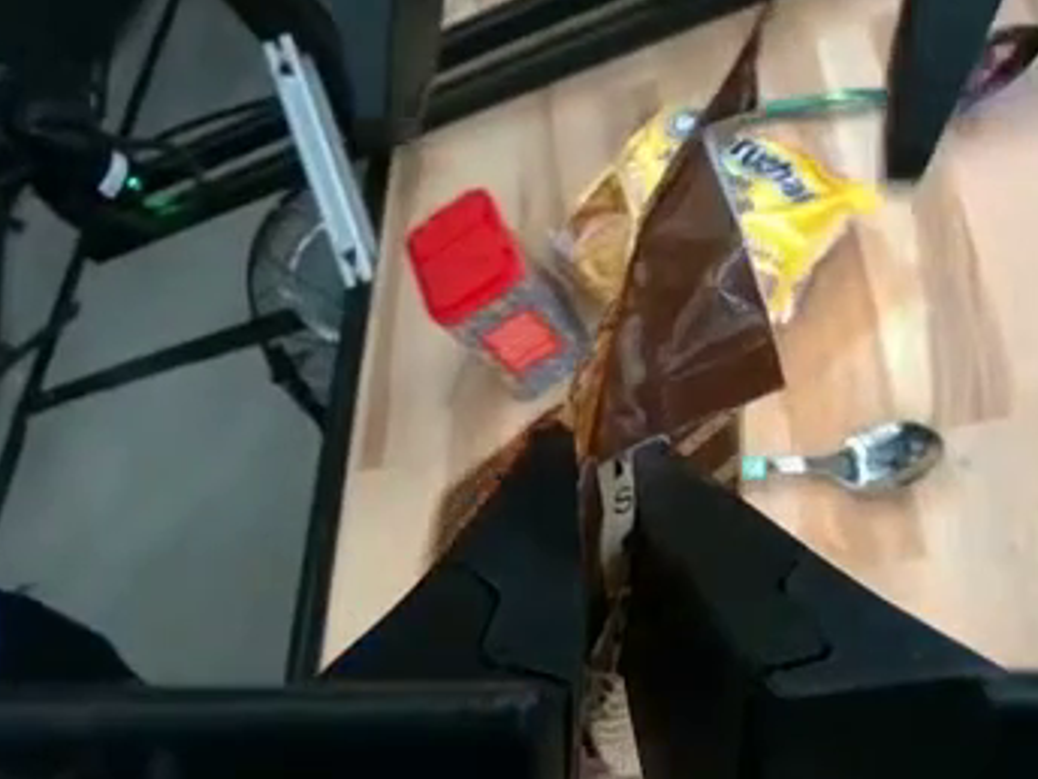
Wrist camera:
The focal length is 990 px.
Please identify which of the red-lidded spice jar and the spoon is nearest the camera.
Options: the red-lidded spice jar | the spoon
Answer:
the spoon
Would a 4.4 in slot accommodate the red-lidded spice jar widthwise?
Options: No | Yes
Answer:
Yes
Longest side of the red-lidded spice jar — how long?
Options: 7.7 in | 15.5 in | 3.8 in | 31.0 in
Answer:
3.8 in
